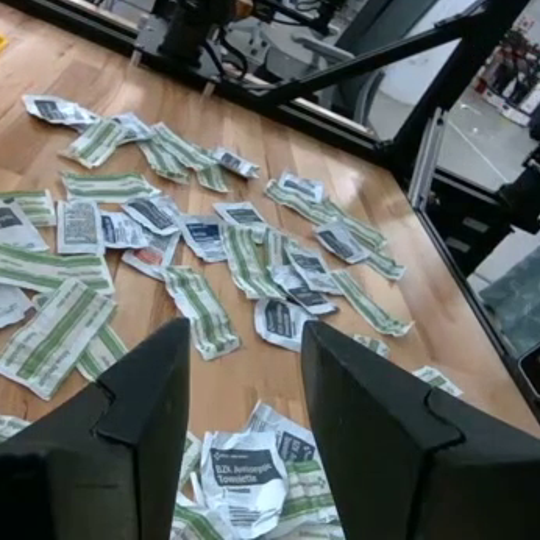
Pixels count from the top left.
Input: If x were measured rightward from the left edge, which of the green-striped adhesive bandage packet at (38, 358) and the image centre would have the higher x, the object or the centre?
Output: the centre
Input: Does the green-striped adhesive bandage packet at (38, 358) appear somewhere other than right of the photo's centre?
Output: yes
